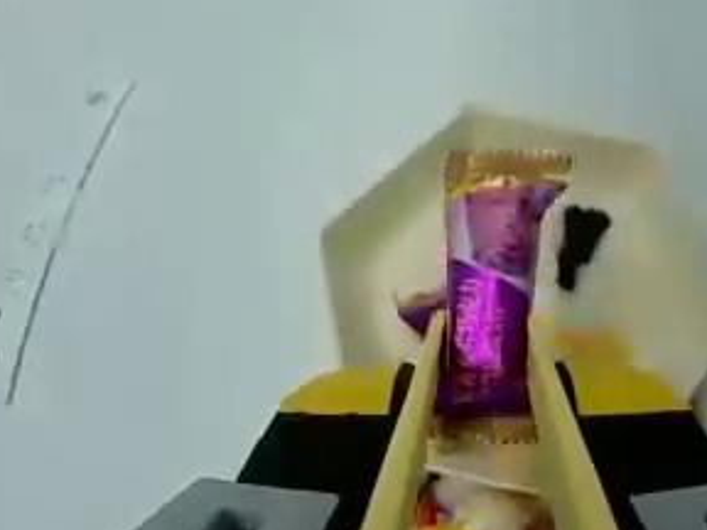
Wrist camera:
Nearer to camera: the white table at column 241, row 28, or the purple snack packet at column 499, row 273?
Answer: the purple snack packet
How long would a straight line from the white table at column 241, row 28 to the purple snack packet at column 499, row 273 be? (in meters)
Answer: 0.349m
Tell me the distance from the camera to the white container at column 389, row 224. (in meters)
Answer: 0.298m
